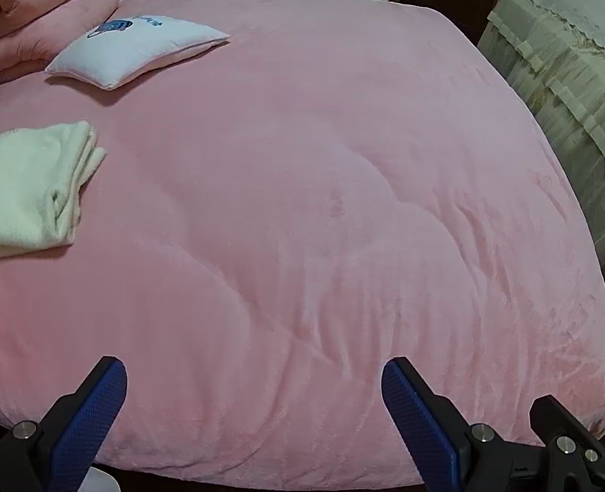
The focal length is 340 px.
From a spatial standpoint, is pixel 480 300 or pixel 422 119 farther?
pixel 422 119

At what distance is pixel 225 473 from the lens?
0.34m

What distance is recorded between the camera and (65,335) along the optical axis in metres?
0.37

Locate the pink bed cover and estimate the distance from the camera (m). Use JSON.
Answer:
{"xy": [307, 227], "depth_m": 0.511}

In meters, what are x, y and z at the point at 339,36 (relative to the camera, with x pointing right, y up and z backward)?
(0.143, 0.668, -0.927)

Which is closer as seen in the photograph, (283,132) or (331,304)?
(331,304)

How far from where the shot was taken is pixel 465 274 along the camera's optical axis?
49.8 centimetres

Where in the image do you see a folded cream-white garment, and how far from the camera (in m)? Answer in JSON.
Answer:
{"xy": [25, 192], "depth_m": 0.432}

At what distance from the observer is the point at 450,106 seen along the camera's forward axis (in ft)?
2.46

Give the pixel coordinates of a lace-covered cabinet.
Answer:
(602, 107)

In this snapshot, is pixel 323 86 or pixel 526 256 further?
pixel 323 86

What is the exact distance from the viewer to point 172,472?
0.34 metres

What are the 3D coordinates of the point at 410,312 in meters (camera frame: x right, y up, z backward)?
(0.155, -0.092, -0.454)

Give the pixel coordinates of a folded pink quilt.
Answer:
(28, 14)

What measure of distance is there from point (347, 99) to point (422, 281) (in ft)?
1.49

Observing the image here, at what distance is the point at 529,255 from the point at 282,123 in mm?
544

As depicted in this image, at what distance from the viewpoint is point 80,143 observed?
0.49 metres

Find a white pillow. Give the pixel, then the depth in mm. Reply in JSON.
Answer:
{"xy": [137, 50], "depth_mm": 661}

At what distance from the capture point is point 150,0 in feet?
3.73

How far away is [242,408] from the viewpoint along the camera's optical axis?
367 millimetres

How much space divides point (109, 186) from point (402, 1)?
2332mm

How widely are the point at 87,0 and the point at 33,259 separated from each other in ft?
3.85
